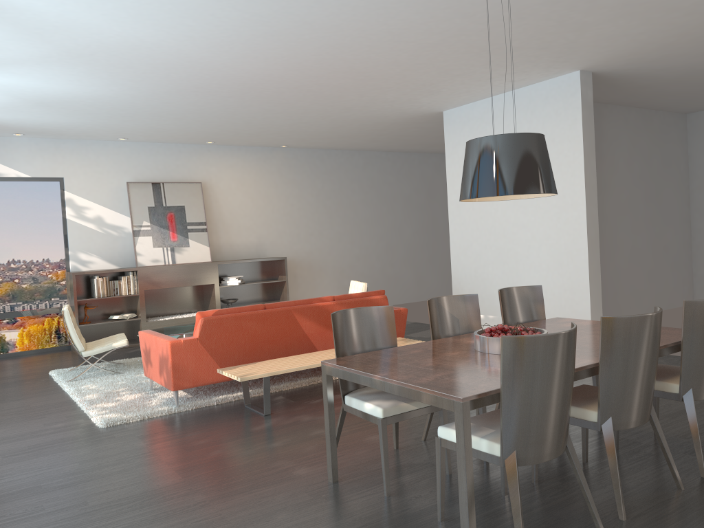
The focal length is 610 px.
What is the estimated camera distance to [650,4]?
4874mm

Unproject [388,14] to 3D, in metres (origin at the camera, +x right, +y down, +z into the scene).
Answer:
(0.29, -1.91, 4.77)

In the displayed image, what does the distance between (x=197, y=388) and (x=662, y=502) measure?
4.20 meters

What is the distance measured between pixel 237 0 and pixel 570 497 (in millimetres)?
3817

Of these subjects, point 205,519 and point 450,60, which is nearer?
point 205,519

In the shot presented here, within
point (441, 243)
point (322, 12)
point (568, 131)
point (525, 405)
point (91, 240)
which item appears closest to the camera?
point (525, 405)

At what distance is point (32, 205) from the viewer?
8.96 metres

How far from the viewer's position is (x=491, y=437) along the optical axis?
9.06 ft

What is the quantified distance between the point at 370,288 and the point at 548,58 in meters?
6.73

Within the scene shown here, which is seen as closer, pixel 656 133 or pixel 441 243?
pixel 656 133

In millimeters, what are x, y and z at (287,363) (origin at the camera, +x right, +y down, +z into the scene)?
(-569, 916, 5337)

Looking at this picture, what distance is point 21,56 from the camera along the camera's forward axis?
5.25 m

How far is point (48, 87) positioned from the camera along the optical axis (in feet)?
20.6

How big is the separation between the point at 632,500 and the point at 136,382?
4.92 m

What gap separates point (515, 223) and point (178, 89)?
4336 mm

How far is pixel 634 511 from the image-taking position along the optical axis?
118 inches

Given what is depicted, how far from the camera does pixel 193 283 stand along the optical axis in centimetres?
952

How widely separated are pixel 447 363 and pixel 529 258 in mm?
4633

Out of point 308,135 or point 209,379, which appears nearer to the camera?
point 209,379

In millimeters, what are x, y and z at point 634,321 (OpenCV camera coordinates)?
(1370, 304, 2952)

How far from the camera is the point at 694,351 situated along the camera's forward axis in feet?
11.2

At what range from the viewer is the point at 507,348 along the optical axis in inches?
102

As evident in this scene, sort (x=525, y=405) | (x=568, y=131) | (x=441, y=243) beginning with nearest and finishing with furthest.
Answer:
(x=525, y=405), (x=568, y=131), (x=441, y=243)
